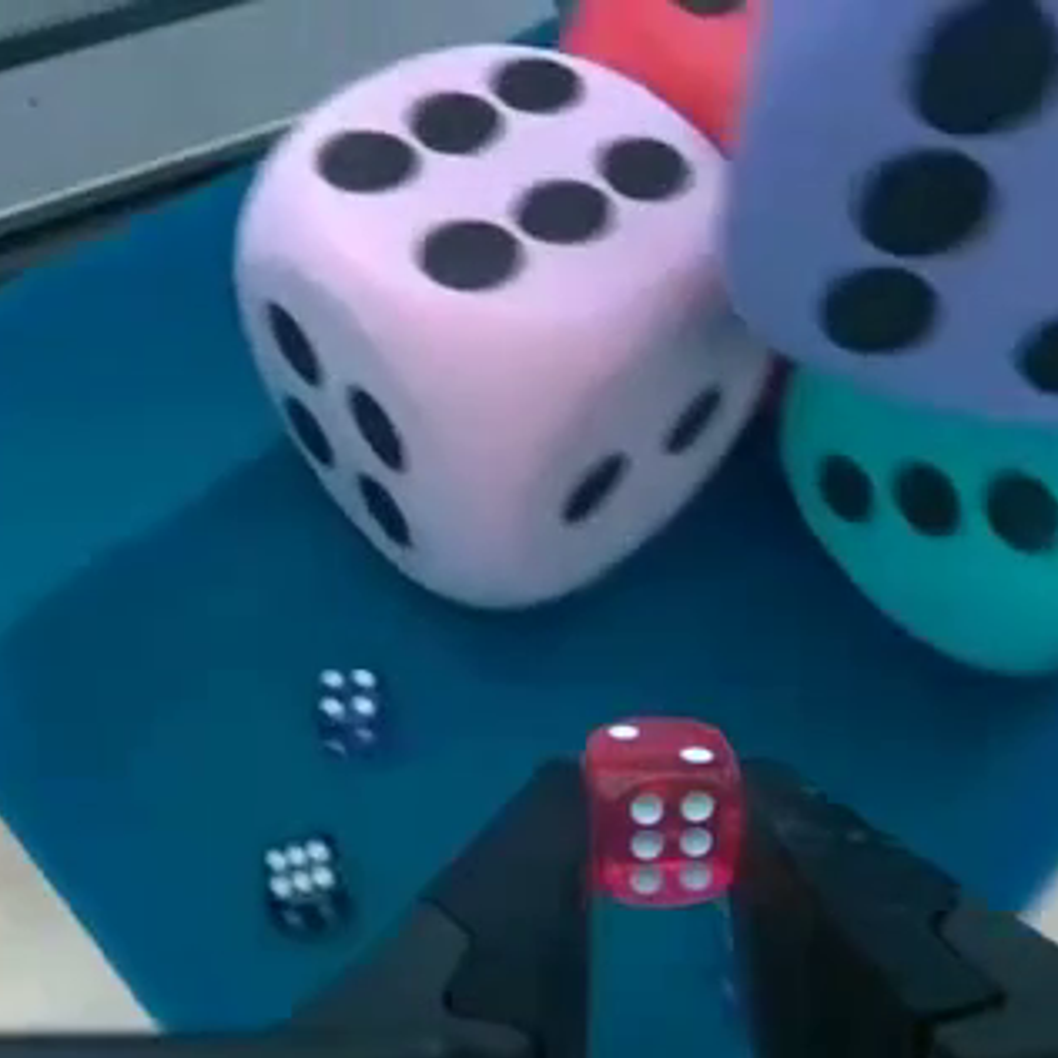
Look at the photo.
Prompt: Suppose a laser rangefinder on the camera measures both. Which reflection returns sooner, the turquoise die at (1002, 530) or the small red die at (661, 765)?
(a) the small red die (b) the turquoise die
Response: a

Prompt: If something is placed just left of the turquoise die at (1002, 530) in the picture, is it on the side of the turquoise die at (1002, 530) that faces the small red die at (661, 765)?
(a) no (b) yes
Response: b

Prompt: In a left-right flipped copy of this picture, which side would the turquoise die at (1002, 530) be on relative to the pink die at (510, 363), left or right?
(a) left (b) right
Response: a

